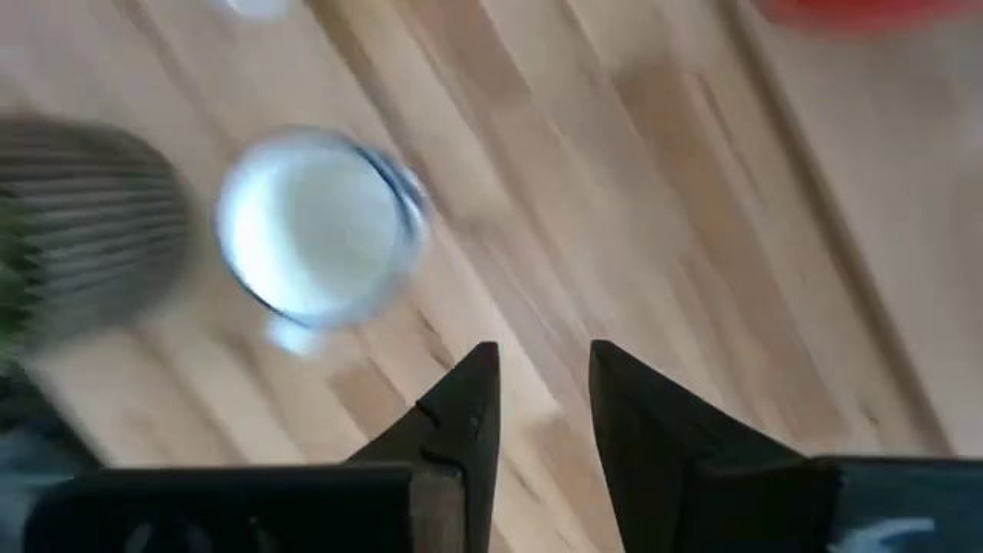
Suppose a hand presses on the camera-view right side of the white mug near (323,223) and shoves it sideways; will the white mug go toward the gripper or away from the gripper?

away from the gripper

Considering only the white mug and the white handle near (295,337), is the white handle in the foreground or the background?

the background

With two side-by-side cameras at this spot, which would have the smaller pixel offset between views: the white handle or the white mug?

the white handle

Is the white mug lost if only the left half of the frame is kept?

no

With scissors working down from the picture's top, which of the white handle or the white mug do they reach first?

the white mug

